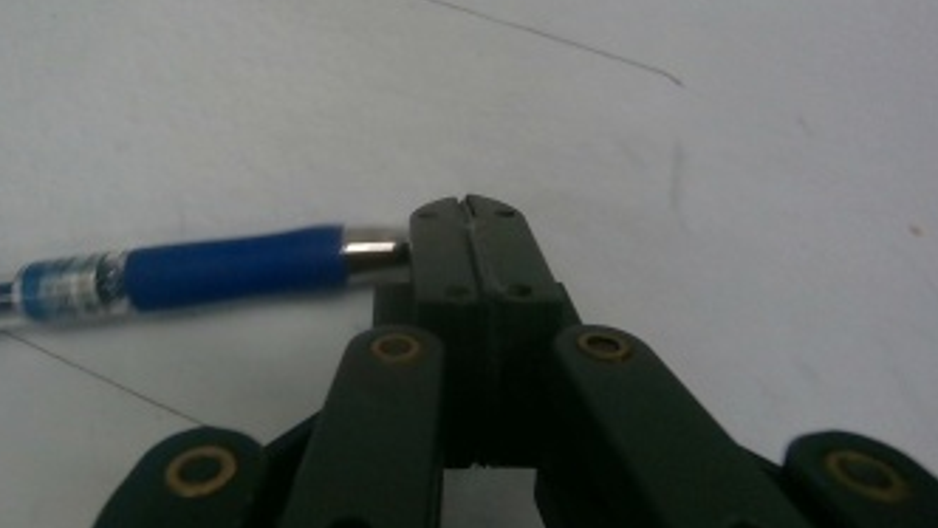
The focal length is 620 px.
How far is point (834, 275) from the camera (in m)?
0.109
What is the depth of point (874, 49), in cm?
11.7
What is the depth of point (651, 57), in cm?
12.1
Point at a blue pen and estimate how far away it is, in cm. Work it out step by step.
Pixel: (170, 278)
Edge pixels: (102, 255), (109, 314)
Apparent size = √((109 − 102)² + (314 − 255)²) = 59 px
Real size ≈ 1.1 cm
Distance from the camera = focal length × real size ÷ apparent size = 620 × 1.1 ÷ 59 = 11.6 cm
